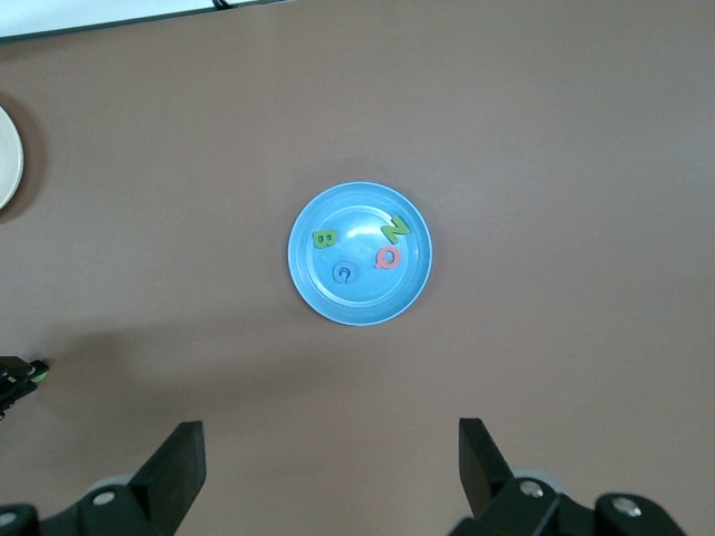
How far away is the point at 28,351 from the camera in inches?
24.50

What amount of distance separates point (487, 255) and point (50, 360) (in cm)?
65.1

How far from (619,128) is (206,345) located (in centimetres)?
66.9

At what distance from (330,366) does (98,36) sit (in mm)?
570

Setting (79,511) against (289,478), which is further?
(289,478)

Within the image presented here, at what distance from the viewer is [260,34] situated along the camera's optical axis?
603mm

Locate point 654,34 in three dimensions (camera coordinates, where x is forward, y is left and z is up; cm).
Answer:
(60.4, -41.4, 33.3)

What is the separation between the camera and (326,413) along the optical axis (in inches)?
24.74

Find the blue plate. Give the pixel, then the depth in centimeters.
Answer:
(358, 295), 61.6 centimeters

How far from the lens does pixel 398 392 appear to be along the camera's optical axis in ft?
2.059

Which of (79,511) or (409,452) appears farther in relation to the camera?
(409,452)

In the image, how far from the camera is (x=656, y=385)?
2.066ft

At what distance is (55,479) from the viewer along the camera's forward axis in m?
0.630

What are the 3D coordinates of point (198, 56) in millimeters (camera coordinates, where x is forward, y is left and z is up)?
(604, 228, 301)

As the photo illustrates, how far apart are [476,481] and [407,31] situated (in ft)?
2.042

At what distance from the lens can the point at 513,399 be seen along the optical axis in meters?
0.629

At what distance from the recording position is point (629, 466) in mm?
635
